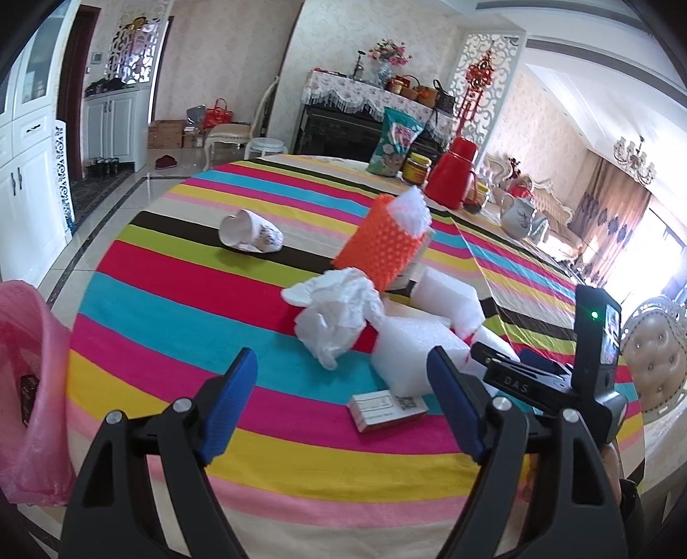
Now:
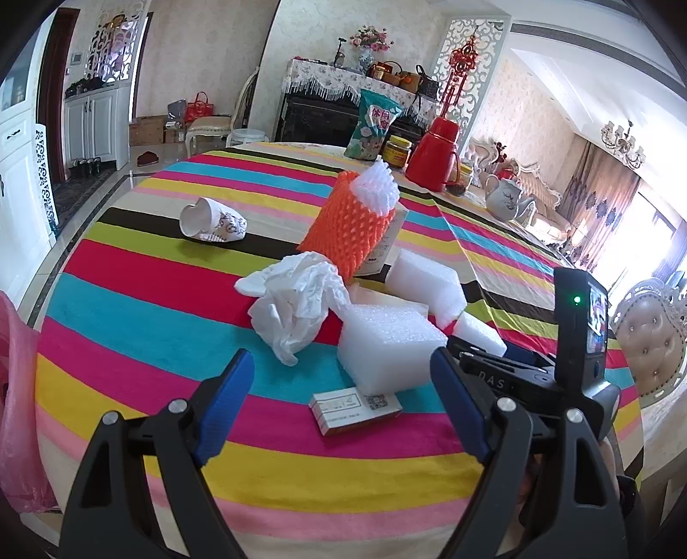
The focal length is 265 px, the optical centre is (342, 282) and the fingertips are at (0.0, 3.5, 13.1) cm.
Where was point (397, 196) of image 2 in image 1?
[429, 220]
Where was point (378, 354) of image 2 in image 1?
[411, 361]
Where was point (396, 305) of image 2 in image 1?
[423, 318]
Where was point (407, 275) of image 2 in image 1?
[432, 291]
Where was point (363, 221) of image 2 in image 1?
[400, 242]
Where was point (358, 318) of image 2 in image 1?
[393, 328]
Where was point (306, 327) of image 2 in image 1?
[347, 335]
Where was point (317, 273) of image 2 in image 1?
[359, 287]
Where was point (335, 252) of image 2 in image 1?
[371, 268]
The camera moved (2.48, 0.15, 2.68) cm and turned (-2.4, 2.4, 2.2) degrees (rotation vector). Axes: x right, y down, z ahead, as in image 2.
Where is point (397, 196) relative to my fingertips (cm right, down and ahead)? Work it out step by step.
In image 1: (429, 220)
Lens distortion: too large to triangulate
Depth by eye: about 22.4 cm
Right of the camera: about 4.9 cm
Down from the camera: about -7.7 cm
Offset = (right, down, depth) - fingertips = (4.9, -7.7, 22.4) - (0.0, 3.5, 13.1) = (4.9, -11.2, 9.3) cm
Is that point where the fingertips would close? no
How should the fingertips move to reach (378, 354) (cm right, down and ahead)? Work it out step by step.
In image 1: (411, 361)
Lens distortion: too large to triangulate
Depth by eye: about 18.3 cm
Right of the camera = (x - centre x) * depth / focal length = (378 - 342) * 18.3 / 265 = 2.5 cm
Down from the camera = (y - centre y) * depth / focal length = (354 - 282) * 18.3 / 265 = 5.0 cm
Offset = (right, down, depth) - fingertips = (2.5, 5.0, 18.3) - (0.0, 3.5, 13.1) = (2.5, 1.5, 5.2) cm
Is that point where the fingertips would close? no
